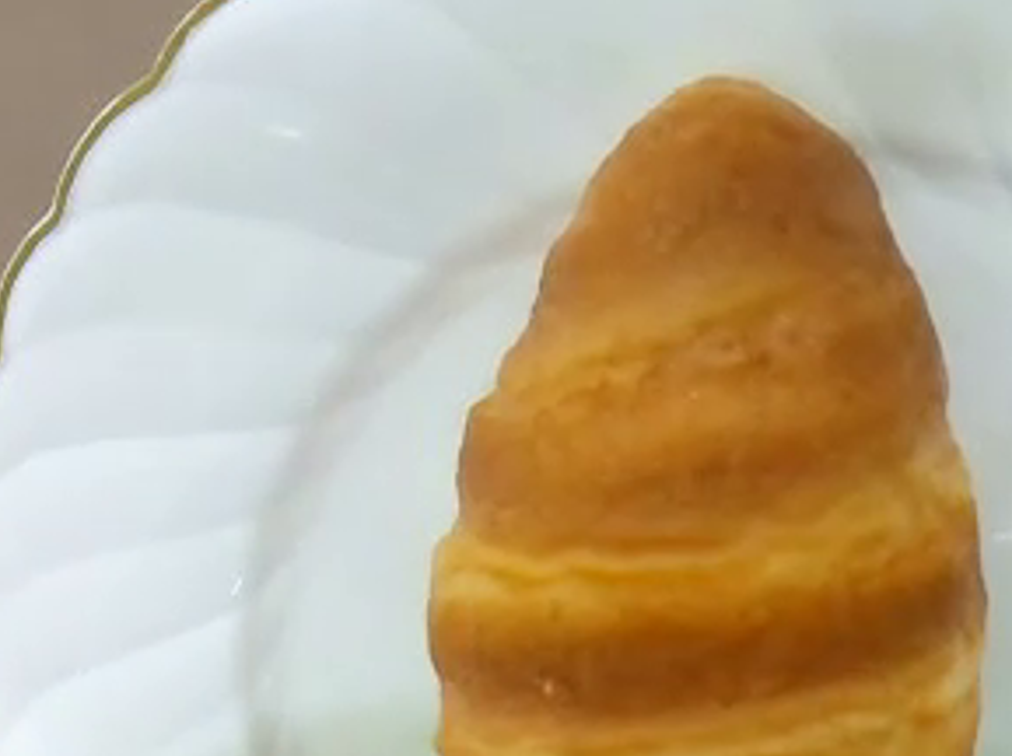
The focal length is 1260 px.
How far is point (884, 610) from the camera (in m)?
0.11
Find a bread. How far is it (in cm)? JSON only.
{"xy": [705, 586], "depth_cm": 11.2}
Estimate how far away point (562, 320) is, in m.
0.12
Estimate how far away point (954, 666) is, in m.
0.12
